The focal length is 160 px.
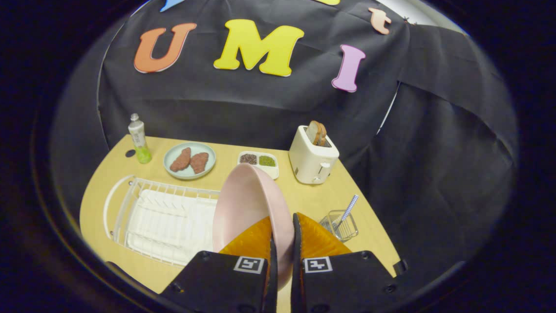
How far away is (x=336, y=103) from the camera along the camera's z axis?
0.765 metres

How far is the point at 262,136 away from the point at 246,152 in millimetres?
164

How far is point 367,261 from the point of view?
0.172 feet

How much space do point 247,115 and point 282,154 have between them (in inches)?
11.02

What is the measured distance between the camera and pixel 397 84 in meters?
0.697

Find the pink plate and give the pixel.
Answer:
[244, 203]

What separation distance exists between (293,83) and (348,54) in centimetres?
36.5

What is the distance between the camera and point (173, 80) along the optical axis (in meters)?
0.516

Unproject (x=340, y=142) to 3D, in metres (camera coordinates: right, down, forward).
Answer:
(0.394, -0.104, 0.933)

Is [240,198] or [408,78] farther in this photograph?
[408,78]

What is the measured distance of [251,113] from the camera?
726 millimetres

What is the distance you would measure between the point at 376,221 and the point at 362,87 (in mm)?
785

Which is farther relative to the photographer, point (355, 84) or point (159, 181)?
point (355, 84)

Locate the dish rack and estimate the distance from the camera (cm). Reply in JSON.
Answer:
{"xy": [165, 218], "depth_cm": 31.5}

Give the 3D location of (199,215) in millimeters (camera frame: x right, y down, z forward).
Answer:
(-218, 187, 365)

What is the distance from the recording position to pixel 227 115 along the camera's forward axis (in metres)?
0.706

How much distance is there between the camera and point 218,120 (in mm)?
711

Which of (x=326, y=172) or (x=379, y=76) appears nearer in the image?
(x=326, y=172)

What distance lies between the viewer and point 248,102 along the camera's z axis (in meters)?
0.690
